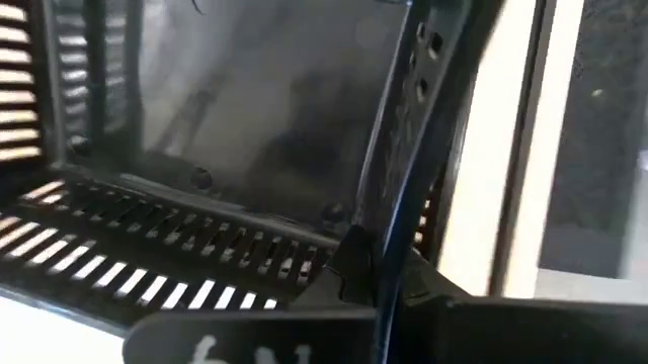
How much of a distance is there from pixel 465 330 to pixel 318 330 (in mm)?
19

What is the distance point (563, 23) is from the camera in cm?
19.2

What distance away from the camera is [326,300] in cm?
6.0

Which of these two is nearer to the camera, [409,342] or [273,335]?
[273,335]

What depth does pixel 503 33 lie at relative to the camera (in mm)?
169

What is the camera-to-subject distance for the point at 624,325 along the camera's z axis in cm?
3.3

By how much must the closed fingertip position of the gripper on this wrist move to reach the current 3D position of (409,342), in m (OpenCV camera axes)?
(0.004, 0.011, -0.050)

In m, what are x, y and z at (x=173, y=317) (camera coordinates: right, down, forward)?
(-0.016, 0.014, 0.034)

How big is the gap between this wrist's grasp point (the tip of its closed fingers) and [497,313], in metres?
0.075

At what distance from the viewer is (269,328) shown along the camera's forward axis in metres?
0.033

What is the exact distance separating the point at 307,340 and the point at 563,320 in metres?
0.026

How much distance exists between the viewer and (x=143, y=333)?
3.3 centimetres

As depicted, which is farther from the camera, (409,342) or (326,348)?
(409,342)

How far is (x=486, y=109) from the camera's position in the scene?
175 mm

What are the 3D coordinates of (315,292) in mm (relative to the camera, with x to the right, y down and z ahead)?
(-3, 21, 63)

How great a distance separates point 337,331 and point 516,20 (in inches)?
7.62

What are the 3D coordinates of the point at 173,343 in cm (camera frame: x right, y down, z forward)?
(-1.6, 1.7, 3.4)

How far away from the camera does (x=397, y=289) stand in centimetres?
6.7

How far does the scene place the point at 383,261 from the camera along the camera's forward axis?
0.076 m

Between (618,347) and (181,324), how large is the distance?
4.5 cm
